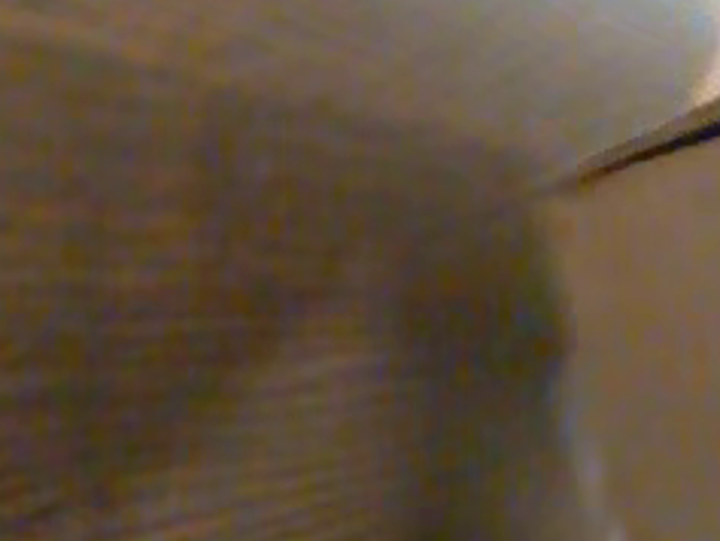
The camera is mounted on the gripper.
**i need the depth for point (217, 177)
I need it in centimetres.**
11.1

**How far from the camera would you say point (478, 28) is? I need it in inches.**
5.9

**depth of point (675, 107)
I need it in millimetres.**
234

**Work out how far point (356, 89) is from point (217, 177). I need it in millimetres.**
27

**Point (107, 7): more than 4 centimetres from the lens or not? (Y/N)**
Y

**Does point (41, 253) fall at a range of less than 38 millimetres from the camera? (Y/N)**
N

